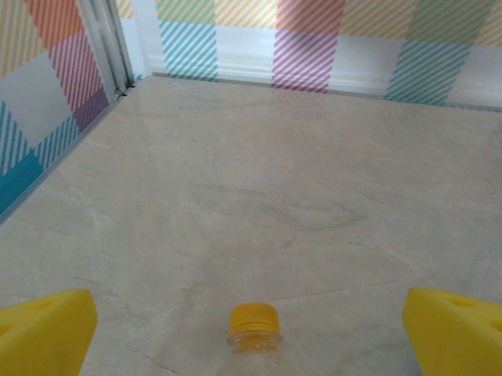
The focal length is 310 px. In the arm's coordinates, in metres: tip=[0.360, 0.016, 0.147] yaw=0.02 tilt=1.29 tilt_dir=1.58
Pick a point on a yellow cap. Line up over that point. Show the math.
Yellow cap: at (255, 319)
Where the gripper would land: below the picture
Gap right in the picture ≈ 0.008 m
Gap up in the picture ≈ 0.034 m
Picture right, in the arm's axes = (cos(yaw), sin(yaw)) = (cos(0.02), sin(0.02)) = (1.000, 0.020)
Picture up, in the arm's axes = (-sin(yaw), cos(yaw)) = (-0.020, 1.000)
Move = gap right · picture right + gap up · picture up = 0.008 · (1.000, 0.020) + 0.034 · (-0.020, 1.000) = (0.007, 0.034) m
New position = tip + move = (0.360, 0.016) + (0.007, 0.034) = (0.367, 0.050) m
Distance to move = √(0.007² + 0.034²) = 0.035 m
Lined up already (within 0.02 m)? 0.035 ≥ 0.02, so no
